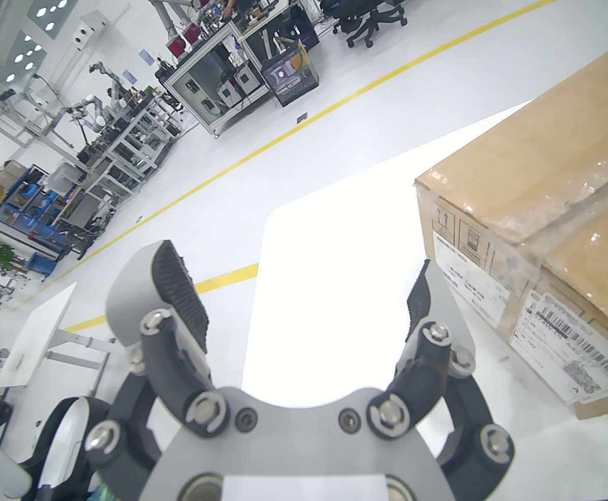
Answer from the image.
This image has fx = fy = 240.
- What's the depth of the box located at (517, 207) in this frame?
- approx. 0.7 feet
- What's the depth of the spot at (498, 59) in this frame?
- approx. 4.6 feet
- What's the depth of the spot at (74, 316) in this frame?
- approx. 9.2 feet
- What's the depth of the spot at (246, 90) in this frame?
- approx. 9.6 feet
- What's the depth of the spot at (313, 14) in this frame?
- approx. 12.1 feet
